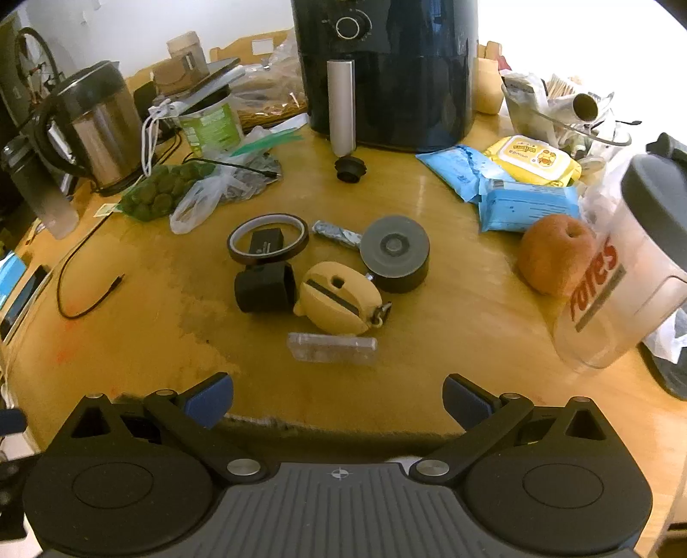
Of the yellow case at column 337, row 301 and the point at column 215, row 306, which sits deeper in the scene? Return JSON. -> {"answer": "point at column 215, row 306"}
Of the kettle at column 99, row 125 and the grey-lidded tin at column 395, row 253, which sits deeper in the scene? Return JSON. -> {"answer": "kettle"}
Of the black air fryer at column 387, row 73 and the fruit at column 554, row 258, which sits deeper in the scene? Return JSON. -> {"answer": "black air fryer"}
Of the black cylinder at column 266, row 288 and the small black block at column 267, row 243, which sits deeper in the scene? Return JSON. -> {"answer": "small black block"}
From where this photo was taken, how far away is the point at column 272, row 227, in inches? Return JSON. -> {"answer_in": 14.0}
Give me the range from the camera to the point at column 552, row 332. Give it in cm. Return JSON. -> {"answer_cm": 24.3}
